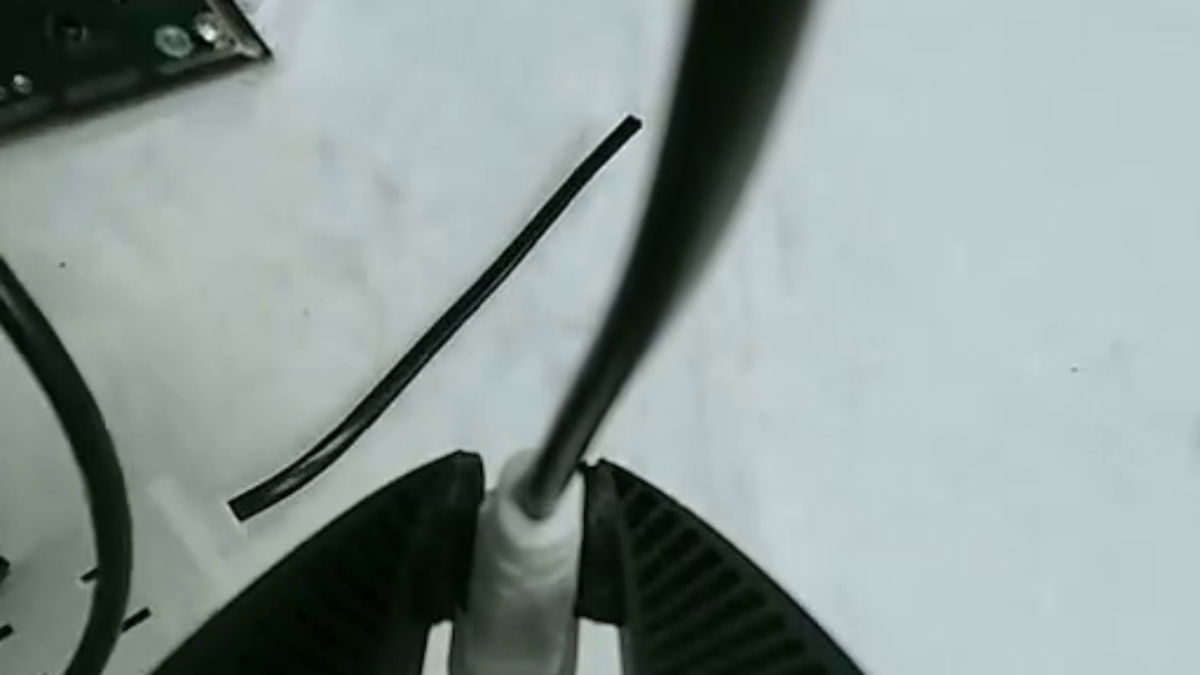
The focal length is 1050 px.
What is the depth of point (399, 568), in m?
0.111
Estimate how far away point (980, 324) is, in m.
0.252
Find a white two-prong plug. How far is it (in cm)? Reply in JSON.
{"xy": [514, 601], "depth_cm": 12.4}
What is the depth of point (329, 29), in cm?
26.0
